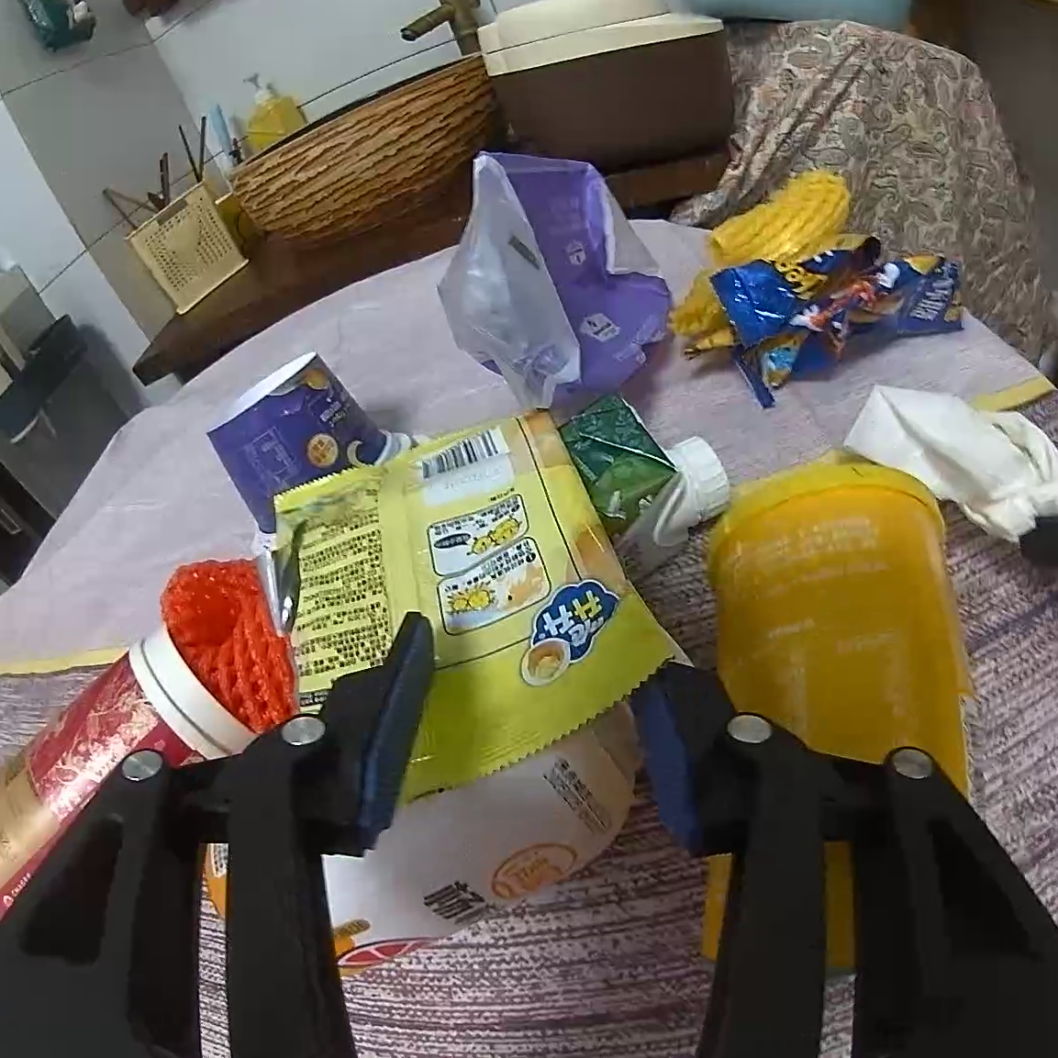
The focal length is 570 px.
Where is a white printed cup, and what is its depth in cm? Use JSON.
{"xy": [490, 848], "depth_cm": 10.2}
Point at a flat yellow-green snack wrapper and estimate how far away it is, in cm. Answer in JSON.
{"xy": [453, 545], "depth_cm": 15.1}
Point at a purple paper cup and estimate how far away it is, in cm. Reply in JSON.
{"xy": [293, 439], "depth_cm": 21.4}
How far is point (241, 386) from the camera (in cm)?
38.9
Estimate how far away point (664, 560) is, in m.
0.191
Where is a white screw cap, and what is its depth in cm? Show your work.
Pixel: (702, 477)
Edge pixels: (694, 436), (703, 521)
Size in pixels = √((703 - 694)² + (521 - 436)²) = 85 px
Real size ≈ 2.8 cm
Depth = focal length · real size / size in pixels = 570 · 2.8 / 85 = 18.8 cm
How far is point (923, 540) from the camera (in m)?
0.104
